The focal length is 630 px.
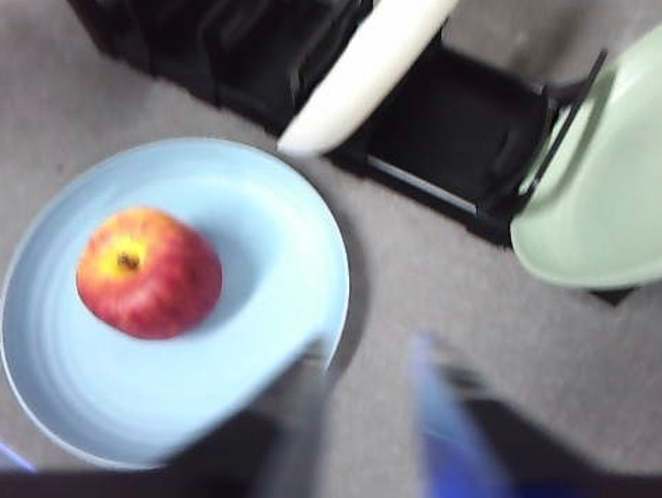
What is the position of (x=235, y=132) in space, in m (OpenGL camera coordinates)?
(-0.066, 0.081, -0.441)

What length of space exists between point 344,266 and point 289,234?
0.049 meters

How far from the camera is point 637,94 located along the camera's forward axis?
0.378 metres

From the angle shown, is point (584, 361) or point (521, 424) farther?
point (584, 361)

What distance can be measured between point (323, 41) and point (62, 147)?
0.199 m

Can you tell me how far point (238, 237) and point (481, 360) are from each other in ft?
0.553

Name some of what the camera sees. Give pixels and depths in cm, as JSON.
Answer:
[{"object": "apple", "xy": [148, 273], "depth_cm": 33.0}, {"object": "plate", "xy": [266, 258], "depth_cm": 39.7}]

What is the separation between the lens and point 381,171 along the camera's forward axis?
15.69 inches

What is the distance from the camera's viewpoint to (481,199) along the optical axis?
0.393 meters

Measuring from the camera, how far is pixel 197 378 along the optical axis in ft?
1.223

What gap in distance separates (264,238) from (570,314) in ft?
0.637

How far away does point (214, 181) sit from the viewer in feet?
1.370

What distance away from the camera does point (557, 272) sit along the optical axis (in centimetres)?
30.6

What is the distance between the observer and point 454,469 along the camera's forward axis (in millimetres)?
98

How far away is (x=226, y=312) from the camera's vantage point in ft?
1.269

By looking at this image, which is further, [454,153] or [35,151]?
[35,151]

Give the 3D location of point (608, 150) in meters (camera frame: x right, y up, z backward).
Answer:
(0.172, 0.061, -0.379)
